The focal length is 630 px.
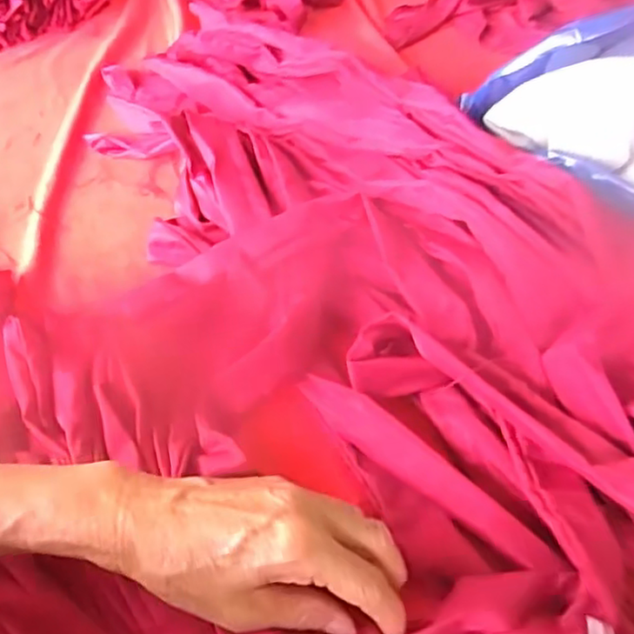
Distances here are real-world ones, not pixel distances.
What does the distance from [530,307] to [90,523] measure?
0.288m

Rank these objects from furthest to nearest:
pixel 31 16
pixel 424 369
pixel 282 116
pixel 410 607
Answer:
pixel 31 16 > pixel 282 116 > pixel 424 369 > pixel 410 607

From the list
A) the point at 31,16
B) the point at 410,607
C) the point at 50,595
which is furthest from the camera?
the point at 31,16

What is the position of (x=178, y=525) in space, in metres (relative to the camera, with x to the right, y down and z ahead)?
(-0.064, 0.095, 0.275)

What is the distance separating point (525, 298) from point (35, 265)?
343 mm

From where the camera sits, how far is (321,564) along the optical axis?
27.2 centimetres

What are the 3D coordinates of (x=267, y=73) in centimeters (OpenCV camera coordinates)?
(-4.8, -21.2, 56.6)

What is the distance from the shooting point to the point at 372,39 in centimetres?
66.1

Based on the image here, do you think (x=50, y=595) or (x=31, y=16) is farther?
(x=31, y=16)

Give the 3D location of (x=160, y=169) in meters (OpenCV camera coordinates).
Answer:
(-0.137, -0.125, 0.533)

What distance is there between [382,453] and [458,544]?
6.4cm

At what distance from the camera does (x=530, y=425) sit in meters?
0.368

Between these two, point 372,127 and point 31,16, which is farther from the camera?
point 31,16

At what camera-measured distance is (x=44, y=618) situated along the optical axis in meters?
0.298

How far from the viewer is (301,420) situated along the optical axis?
0.387 metres

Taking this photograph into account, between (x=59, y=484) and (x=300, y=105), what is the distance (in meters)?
0.373

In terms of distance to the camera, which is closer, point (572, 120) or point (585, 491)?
point (585, 491)

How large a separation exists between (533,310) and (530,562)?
0.149m

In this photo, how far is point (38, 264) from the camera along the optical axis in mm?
459

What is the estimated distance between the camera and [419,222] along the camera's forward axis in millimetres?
479

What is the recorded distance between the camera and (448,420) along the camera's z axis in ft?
1.294

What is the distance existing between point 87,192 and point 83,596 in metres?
0.326

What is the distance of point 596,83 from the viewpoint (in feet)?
1.580
